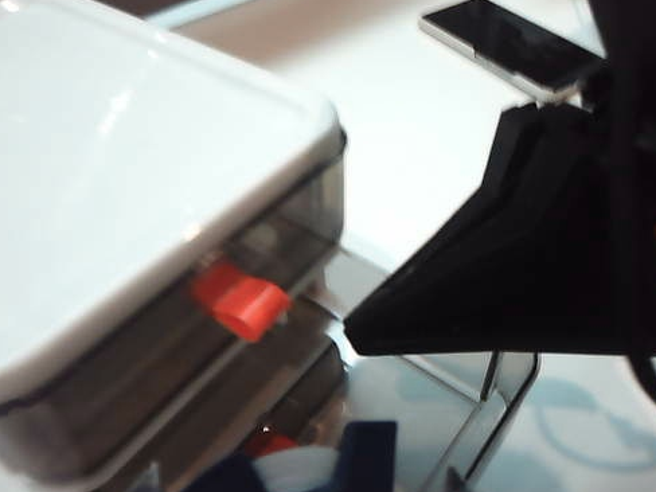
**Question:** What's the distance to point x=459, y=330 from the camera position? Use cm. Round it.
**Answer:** 17 cm, roughly.

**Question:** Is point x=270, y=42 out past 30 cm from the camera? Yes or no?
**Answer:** yes

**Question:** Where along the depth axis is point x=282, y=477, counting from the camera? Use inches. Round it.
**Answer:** Somewhere near 4 in.

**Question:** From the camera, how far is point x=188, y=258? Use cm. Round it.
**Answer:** 16 cm from the camera.

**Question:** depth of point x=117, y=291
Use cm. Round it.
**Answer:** Estimated at 15 cm.

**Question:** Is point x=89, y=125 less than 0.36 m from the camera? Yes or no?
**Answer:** yes

